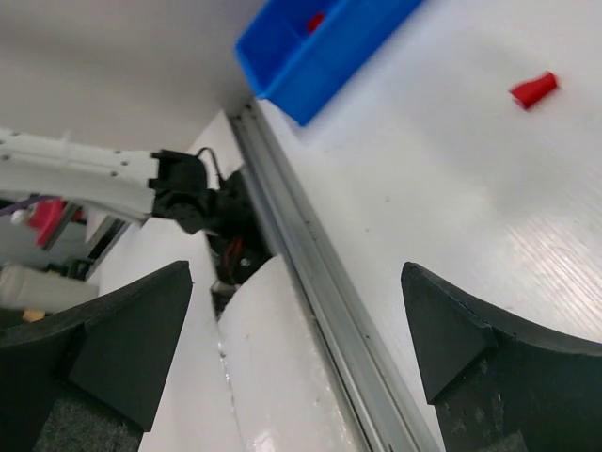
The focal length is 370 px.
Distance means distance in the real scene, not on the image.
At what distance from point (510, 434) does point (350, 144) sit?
0.423 m

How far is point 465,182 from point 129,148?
649 millimetres

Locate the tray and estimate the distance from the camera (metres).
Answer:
[331,45], 0.471 metres

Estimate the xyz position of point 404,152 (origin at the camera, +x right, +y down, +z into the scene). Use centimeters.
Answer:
(10.6, -7.9, 40.7)

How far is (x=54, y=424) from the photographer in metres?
0.072

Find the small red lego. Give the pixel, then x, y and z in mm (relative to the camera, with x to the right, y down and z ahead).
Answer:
(533, 89), at (196, -116, 319)

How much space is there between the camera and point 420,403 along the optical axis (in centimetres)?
30.5

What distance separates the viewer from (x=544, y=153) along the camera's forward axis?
30.9cm

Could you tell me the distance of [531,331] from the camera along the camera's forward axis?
0.079 m

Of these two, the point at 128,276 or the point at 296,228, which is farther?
the point at 128,276

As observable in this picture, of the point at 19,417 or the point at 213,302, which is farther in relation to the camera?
the point at 213,302

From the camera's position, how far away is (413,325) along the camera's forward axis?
0.437 ft

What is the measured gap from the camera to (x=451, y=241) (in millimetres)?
336

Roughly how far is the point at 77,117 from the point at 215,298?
1.398ft

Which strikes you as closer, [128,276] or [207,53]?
[207,53]

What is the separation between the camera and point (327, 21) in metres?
0.445

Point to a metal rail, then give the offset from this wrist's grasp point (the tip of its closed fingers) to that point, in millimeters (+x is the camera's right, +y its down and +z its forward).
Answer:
[310,283], offset (8, 53, 290)

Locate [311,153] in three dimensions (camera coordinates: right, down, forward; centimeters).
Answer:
(0.4, -9.7, 51.5)

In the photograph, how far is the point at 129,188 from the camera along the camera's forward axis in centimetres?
43.3

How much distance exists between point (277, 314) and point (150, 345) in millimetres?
337
